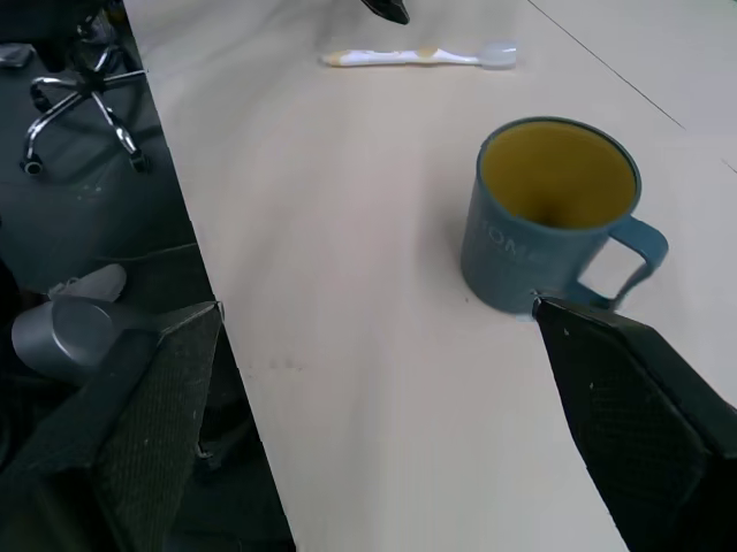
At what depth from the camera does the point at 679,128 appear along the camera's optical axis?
379mm

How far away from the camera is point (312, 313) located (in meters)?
0.30

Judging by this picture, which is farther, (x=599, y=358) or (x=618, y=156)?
(x=618, y=156)

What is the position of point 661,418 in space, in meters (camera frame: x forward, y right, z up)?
(0.063, 0.042, -0.020)

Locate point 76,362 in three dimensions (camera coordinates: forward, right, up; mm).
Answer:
(428, -272, -83)

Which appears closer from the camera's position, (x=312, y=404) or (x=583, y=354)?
(x=583, y=354)

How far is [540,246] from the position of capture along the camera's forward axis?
0.22 m

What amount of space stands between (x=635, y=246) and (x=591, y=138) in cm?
6.2

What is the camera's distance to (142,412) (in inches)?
2.50

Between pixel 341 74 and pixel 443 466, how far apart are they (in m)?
0.36

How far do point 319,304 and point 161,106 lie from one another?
0.27 meters

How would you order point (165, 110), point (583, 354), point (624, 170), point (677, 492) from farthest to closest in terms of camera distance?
point (165, 110)
point (624, 170)
point (583, 354)
point (677, 492)

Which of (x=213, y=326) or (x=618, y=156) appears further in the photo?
(x=618, y=156)

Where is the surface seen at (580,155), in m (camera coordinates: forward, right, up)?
(0.242, 0.117, 0.065)

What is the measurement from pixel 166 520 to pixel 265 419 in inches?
7.87

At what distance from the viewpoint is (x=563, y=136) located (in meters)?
0.24

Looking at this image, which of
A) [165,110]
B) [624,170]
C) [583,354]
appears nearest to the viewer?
[583,354]

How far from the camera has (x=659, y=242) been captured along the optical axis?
21.5 centimetres

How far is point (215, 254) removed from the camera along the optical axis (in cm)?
32.9

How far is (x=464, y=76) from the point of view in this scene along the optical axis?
428 millimetres

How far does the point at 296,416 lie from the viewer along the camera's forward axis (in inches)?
10.43

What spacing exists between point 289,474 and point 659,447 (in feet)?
0.71

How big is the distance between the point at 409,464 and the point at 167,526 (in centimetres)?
19.8
